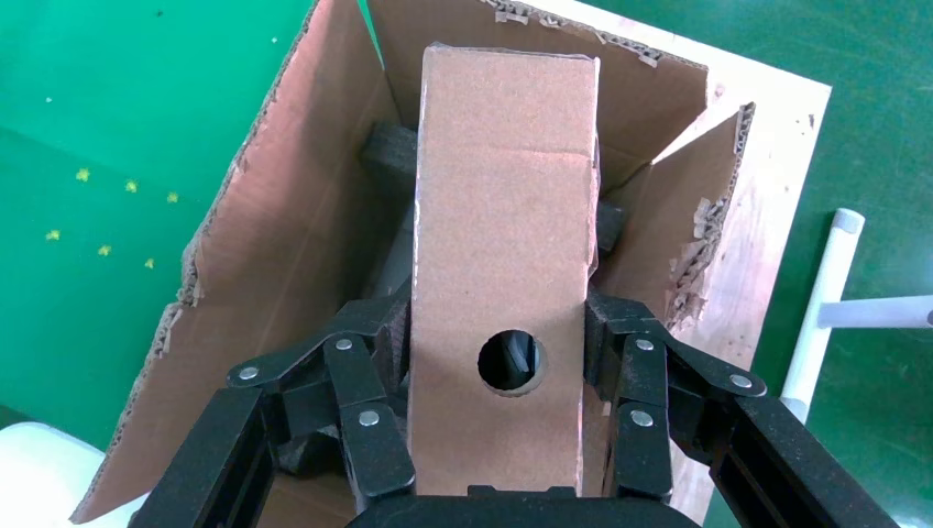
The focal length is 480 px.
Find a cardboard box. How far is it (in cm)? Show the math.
Position in the image: (505, 220)
Opposite edges: (413, 269), (588, 276)
Apparent span = √((588 - 413)² + (276 - 269)²) = 175 px
Real span ≈ 5.0 cm
Depth = focal length · real span / apparent span = 480 · 5.0 / 175 = 13.7 cm
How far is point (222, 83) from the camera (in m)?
0.51
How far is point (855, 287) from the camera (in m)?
1.24
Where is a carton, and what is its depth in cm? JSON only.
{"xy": [292, 220], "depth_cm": 38.7}
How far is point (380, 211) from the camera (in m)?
0.56
